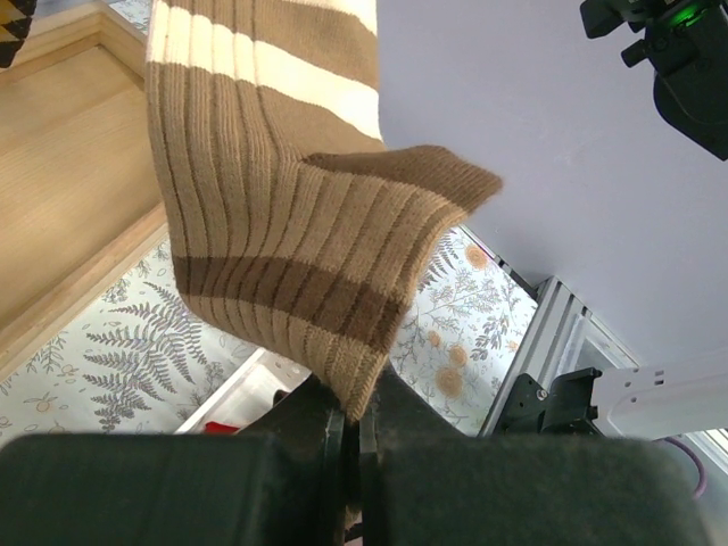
The spot at pixel (493, 230) or the spot at pixel (135, 419), farther from camera?
=> The spot at pixel (493, 230).
The spot at pixel (46, 250) is how far from the camera? No need to be exact.
=> 438 mm.
the spot at pixel (607, 324) vs the spot at pixel (439, 377), which is further away
=> The spot at pixel (607, 324).
Camera distance of the spot at pixel (623, 82)? No need to be exact.
=> 599 mm.
Distance of the spot at pixel (217, 420) from the lens? No need to be exact.
=> 444 mm.
